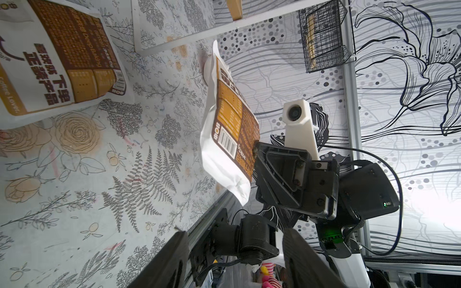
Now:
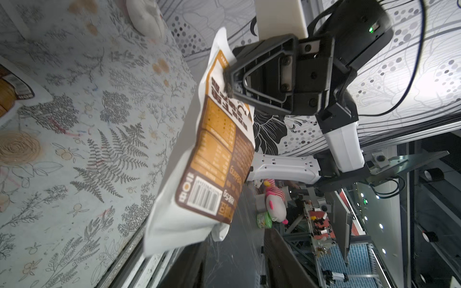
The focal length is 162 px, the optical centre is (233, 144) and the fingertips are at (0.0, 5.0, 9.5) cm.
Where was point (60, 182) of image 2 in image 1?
[93, 188]
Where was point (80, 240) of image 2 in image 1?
[72, 279]
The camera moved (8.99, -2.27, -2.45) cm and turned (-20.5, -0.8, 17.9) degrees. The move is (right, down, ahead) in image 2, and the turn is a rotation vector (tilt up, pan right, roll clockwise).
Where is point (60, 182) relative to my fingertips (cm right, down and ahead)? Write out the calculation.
Same point in image 1: (93, 188)
Lens distortion: small
Without the rotation = (93, 188) rotated by (20.5, 0.8, -17.9) degrees = (117, 167)
Parallax in x = 117 − 60 = 57 px
Pixels from centre = 117 − 233 = -116 px
Depth = (focal length × move right − pixels from centre × move ahead) / parallax = (162 × 8.99 − (-116) × (-2.45)) / 57 = (1456.38 − 284.2) / 57 = 1172.18 / 57 = 20.6 cm
Right of the camera ≈ -22.0 cm
Down from the camera ≈ 4.5 cm
Offset = (right, down, depth) − fingertips = (-22.0, 4.5, 20.6) − (0.0, 5.0, 9.5) = (-22.0, -0.5, 11.1) cm
Between the fingers? no
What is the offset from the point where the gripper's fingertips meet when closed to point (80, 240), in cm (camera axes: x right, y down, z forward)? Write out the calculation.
Same point in image 1: (72, 279)
Lens distortion: small
Without the rotation = (72, 279) rotated by (20.5, 0.8, -17.9) degrees = (141, 231)
Parallax in x = 141 − 80 = 61 px
Pixels from centre = 141 − 233 = -92 px
Depth = (focal length × move right − pixels from centre × move ahead) / parallax = (162 × 8.99 − (-92) × (-2.45)) / 61 = (1456.38 − 225.4) / 61 = 1230.98 / 61 = 20.2 cm
Right of the camera ≈ -19.1 cm
Down from the camera ≈ 11.1 cm
Offset = (right, down, depth) − fingertips = (-19.1, 11.1, 20.2) − (0.0, 5.0, 9.5) = (-19.1, 6.1, 10.7) cm
Between the fingers? no
